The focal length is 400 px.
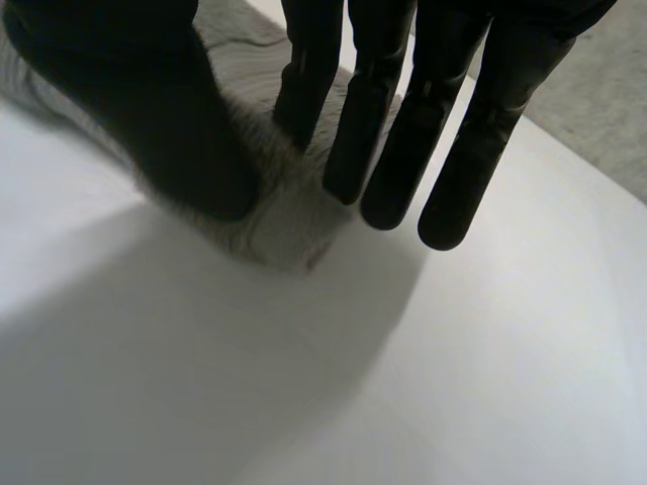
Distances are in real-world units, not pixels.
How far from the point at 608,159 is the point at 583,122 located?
0.059 metres

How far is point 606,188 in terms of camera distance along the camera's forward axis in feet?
1.549

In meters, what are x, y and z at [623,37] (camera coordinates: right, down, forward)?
(0.354, -0.235, 0.461)

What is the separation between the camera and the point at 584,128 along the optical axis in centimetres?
51.6

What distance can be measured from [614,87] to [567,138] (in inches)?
2.95

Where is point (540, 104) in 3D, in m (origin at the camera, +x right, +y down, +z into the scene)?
(0.294, -0.180, 0.527)

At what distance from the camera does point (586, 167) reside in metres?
0.500

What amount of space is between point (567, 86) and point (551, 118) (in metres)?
0.042

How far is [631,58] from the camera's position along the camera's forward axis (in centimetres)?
46.5

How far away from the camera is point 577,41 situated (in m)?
0.480

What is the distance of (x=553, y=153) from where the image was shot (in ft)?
1.532

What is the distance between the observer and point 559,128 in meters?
0.529

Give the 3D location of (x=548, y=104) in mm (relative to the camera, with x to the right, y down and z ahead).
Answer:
(303, -178, 523)

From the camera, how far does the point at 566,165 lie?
459 mm

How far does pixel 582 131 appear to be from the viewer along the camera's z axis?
518 millimetres
